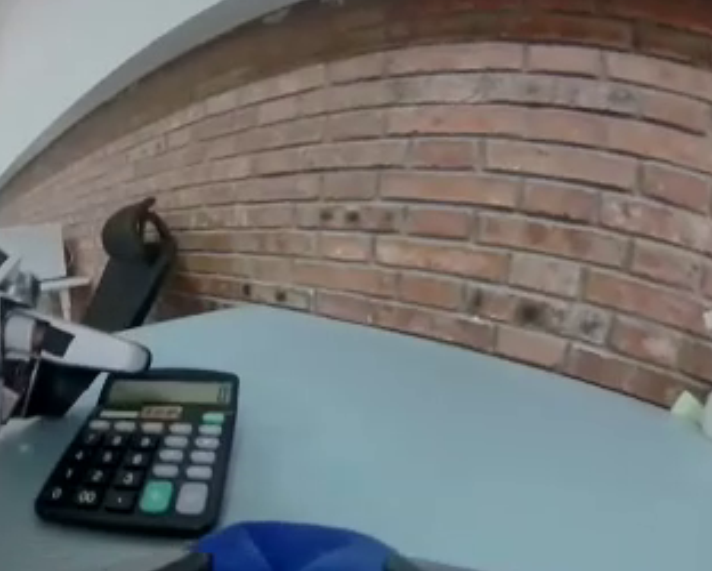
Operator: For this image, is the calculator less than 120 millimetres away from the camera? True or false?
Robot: False.
